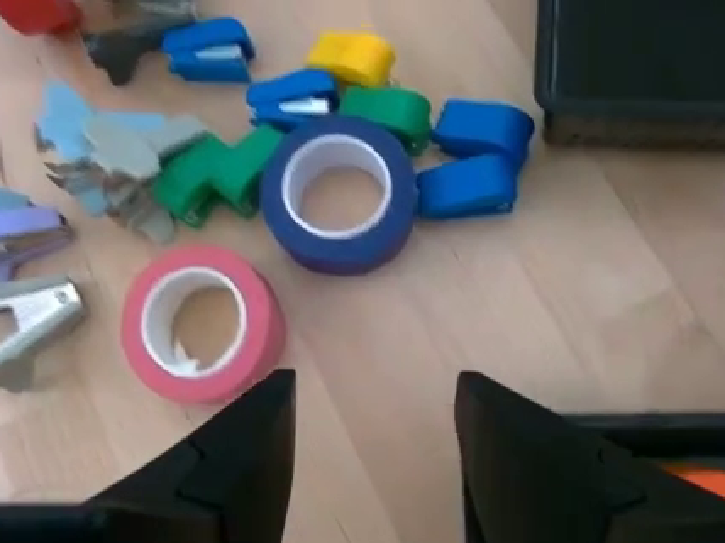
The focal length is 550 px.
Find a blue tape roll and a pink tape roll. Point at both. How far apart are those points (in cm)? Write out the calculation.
Blue tape roll: pixel (331, 142), depth ≈ 21.9 cm
Pink tape roll: pixel (195, 268), depth ≈ 21.5 cm
Offset across the image ≈ 7.3 cm
Depth offset = 21.9 - 21.5 = 0.4 cm
Total distance = √(offset across the image² + depth offset²) = √(7.3² + 0.4²) = 7.3 cm
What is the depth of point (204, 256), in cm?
21.5
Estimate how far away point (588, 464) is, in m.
0.068
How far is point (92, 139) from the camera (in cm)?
21.0
